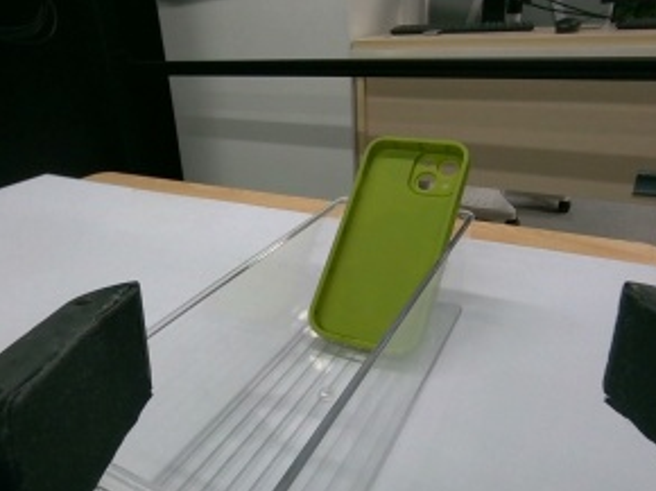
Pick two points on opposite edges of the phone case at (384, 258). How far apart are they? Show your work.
Physical span ≈ 15.3 cm
Edge pixels: (353, 346), (426, 141)
Apparent span = √((426 − 353)² + (346 − 141)²) = 218 px
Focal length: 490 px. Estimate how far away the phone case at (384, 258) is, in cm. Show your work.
Distance = focal length × physical span / apparent span = 490 × 15.3 / 218 = 34.4 cm
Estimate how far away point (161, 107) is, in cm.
162.0
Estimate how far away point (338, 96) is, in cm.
153.9
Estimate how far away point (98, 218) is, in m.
0.560
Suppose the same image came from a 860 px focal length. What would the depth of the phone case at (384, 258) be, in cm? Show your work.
Distance = focal length × physical span / apparent span = 860 × 15.3 / 218 = 60.4 cm
